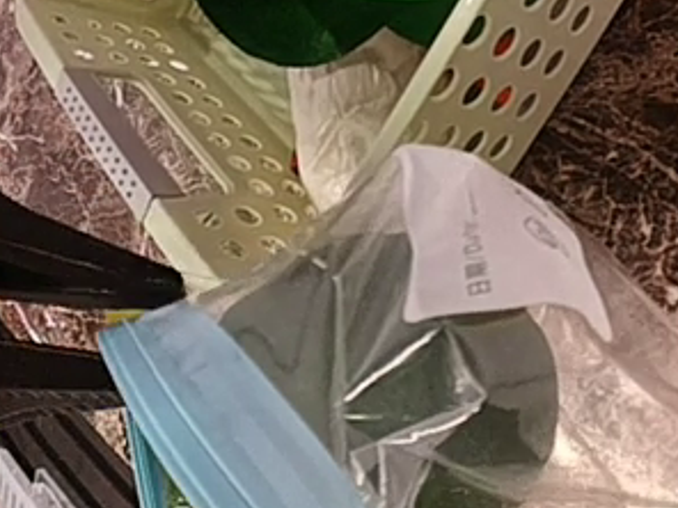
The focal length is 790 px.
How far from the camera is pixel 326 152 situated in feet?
0.768

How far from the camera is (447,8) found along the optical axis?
0.615ft

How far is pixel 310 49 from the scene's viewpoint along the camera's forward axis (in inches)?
8.84

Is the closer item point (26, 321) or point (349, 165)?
point (349, 165)

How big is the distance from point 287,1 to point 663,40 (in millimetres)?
113

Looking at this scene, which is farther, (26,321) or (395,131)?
(26,321)

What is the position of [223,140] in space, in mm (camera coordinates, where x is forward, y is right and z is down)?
(285, -43, -41)

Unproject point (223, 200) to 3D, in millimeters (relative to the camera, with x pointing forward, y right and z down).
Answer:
(251, -37, -17)

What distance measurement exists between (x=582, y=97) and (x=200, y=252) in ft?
0.409

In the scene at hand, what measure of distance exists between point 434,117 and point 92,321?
0.936 ft

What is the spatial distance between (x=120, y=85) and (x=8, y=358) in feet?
0.559

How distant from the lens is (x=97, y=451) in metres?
0.411

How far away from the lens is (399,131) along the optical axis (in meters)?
0.175

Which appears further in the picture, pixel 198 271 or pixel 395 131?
pixel 198 271

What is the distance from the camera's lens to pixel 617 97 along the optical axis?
0.732 feet

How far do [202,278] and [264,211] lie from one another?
4.6cm

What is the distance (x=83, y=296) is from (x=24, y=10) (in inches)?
8.10

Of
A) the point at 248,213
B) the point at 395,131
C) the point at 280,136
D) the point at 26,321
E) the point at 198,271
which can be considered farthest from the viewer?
the point at 26,321

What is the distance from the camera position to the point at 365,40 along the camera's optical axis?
0.217 m

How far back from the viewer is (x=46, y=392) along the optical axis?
0.463 ft

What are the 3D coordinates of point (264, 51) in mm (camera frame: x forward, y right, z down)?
(225, -22, -59)

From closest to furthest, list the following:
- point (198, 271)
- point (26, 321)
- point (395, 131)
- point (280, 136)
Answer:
point (395, 131), point (198, 271), point (280, 136), point (26, 321)

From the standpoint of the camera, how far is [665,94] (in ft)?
0.700
